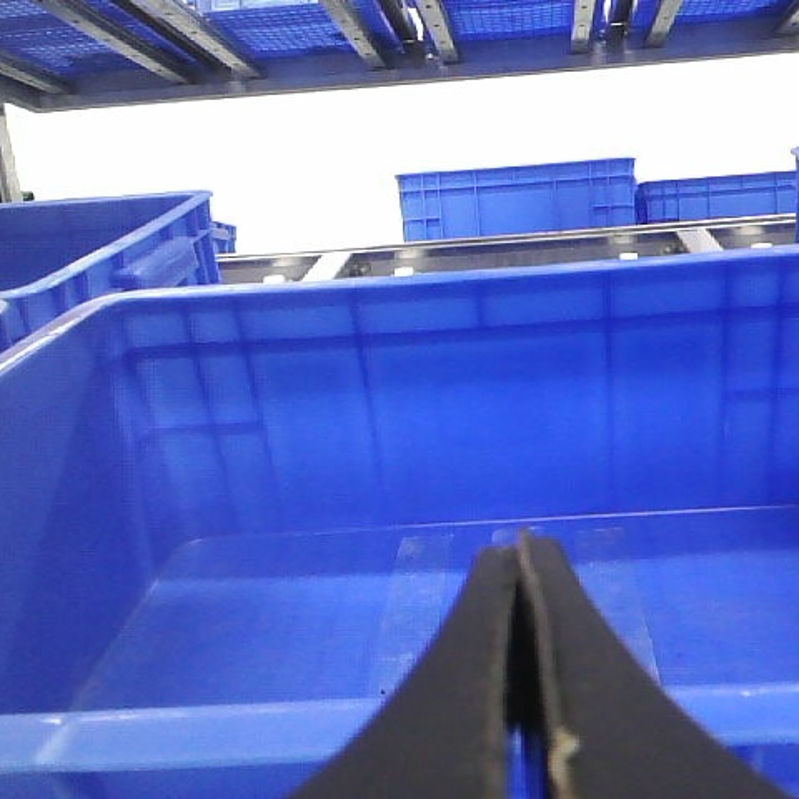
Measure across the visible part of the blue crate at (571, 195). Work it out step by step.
Actual size ≈ 42.9 cm
Edges: (402, 208), (634, 191)
Size in pixels = √((634 - 402)² + (208 - 191)²) = 233 px
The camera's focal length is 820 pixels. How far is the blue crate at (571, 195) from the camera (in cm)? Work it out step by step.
Depth = focal length × actual size / size in pixels = 820 × 42.9 / 233 = 151.0 cm
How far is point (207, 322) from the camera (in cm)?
45.7
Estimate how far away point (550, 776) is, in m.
0.067
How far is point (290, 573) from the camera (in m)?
0.477
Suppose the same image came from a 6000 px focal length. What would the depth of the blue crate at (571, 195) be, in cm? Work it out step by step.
Depth = focal length × actual size / size in pixels = 6000 × 42.9 / 233 = 1104.7 cm
